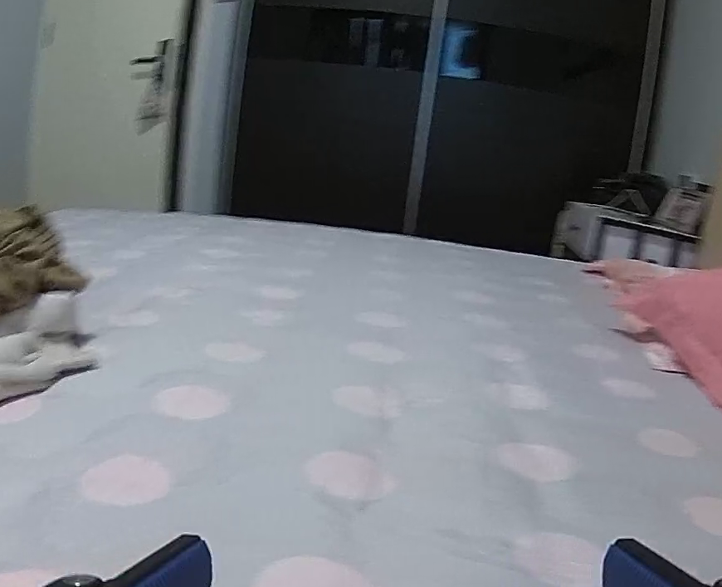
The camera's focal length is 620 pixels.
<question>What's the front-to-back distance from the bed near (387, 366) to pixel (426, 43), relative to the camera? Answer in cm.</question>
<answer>Roughly 164 centimetres.</answer>
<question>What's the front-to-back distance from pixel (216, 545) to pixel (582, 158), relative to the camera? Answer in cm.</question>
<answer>Roughly 202 centimetres.</answer>
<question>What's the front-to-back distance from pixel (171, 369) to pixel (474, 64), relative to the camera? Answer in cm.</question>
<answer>Roughly 171 centimetres.</answer>
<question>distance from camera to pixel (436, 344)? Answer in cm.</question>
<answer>Roughly 81 centimetres.</answer>
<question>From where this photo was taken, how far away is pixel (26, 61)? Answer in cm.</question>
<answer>Roughly 232 centimetres.</answer>
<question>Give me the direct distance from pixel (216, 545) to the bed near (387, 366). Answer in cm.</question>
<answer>Roughly 37 centimetres.</answer>
